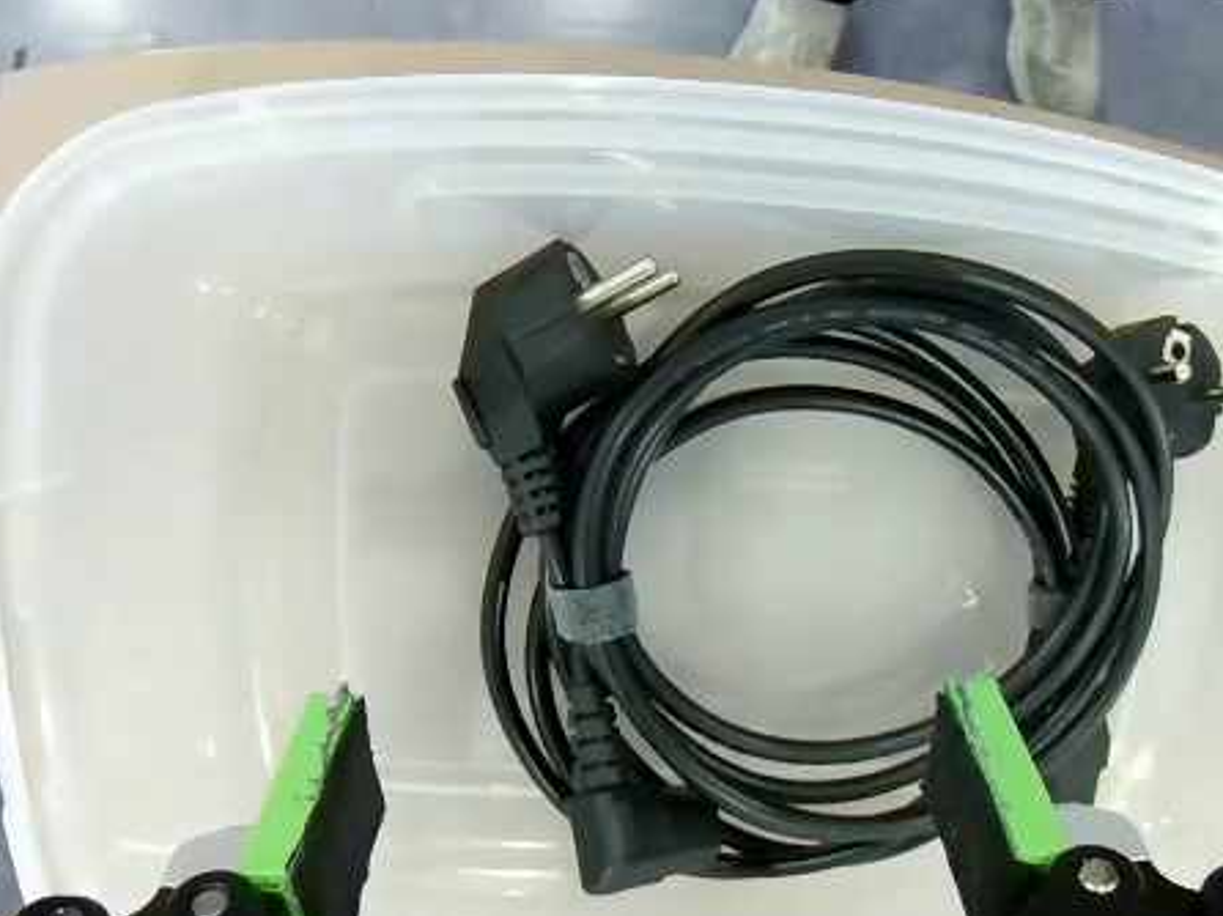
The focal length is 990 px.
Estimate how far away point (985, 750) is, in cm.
12.3
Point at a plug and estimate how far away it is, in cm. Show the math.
Location: (549, 349)
Edges: (466, 333), (593, 399)
Apparent span = √((593 - 466)² + (399 - 333)²) = 143 px
Physical span ≈ 3.3 cm
Distance from the camera = focal length · physical span / apparent span = 990 · 3.3 / 143 = 22.8 cm
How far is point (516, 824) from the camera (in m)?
0.274
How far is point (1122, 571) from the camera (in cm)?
23.9
